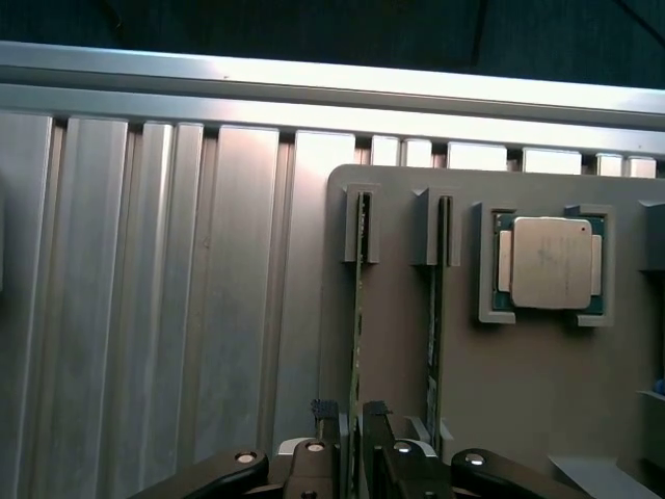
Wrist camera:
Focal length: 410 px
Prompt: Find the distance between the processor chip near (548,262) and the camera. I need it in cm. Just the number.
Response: 19.0

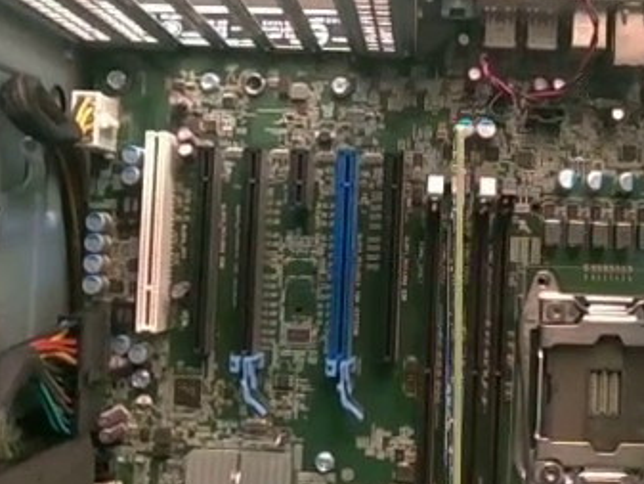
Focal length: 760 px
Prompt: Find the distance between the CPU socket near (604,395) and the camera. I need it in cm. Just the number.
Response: 31.8

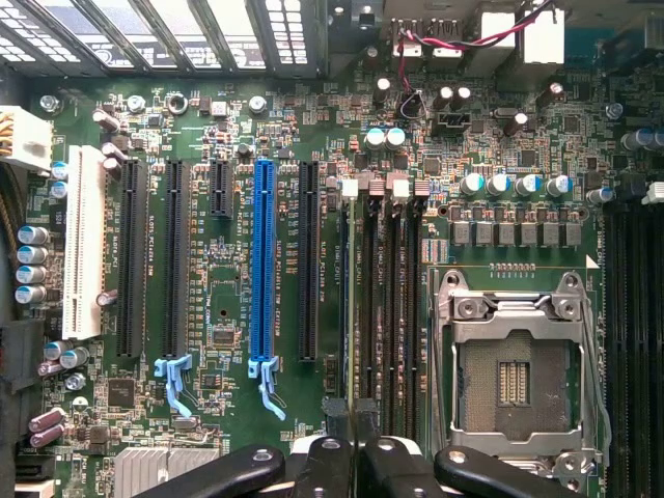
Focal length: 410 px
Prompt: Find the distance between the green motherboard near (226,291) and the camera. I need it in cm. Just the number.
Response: 19.3

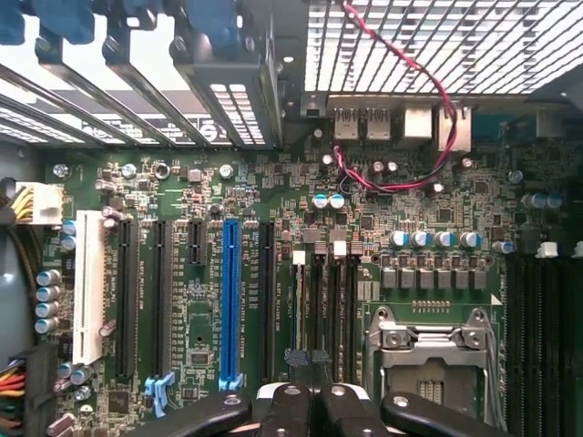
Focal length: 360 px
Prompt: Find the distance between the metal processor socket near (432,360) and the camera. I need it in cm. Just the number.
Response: 20.6

